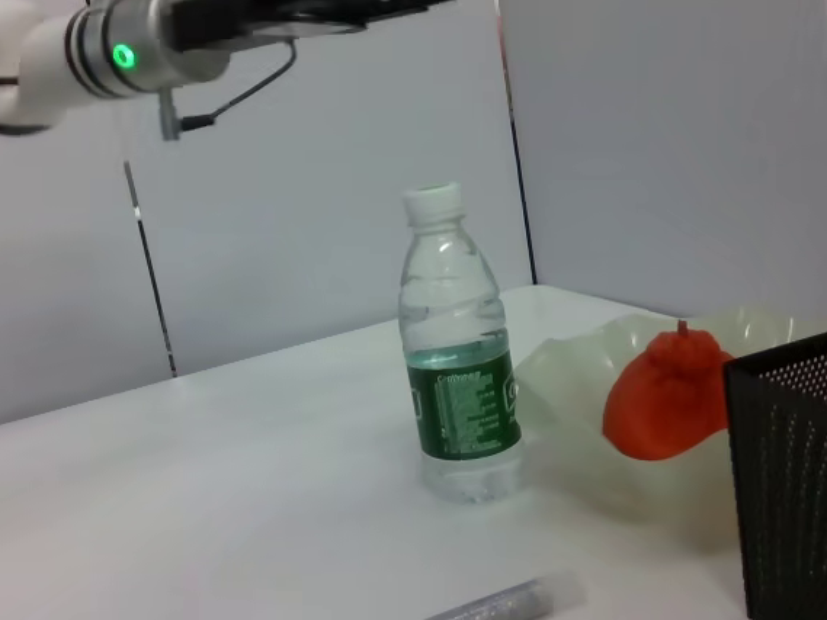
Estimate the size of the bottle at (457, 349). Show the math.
Physical size ≈ 17.9 cm
Edges: (433, 187), (480, 502)
Apparent size = √((480 - 433)² + (502 - 187)²) = 318 px
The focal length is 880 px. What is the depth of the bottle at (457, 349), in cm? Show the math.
Distance = focal length × physical size / apparent size = 880 × 17.9 / 318 = 49.5 cm
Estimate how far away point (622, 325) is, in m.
0.600
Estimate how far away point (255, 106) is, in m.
0.875
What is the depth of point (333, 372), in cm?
79.1
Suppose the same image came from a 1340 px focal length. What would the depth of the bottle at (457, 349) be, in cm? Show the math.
Distance = focal length × physical size / apparent size = 1340 × 17.9 / 318 = 75.4 cm
